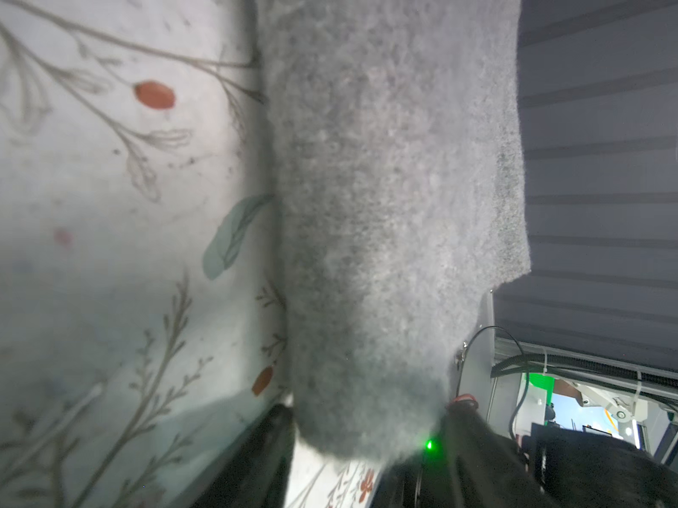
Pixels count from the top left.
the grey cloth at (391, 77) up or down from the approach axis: up
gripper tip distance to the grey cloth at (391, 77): 3.7 inches
